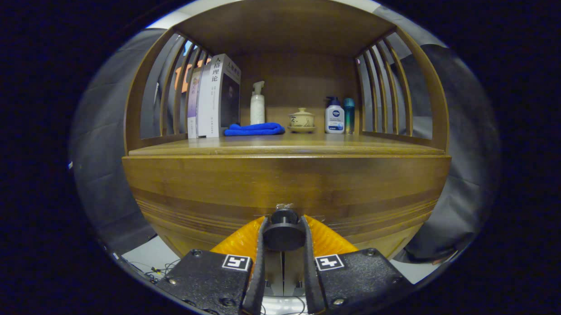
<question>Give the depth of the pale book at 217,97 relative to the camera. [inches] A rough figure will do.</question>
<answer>It's roughly 12 in from the lens.</answer>
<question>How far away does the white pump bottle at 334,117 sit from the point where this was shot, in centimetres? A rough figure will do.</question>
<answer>42 cm from the camera.</answer>
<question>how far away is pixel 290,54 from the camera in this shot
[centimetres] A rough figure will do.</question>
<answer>Roughly 40 cm.</answer>
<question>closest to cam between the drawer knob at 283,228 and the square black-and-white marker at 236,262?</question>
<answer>The square black-and-white marker, by the look of it.</answer>
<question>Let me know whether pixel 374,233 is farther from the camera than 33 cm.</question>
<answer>No.</answer>
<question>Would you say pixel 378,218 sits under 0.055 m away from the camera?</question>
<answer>No.</answer>
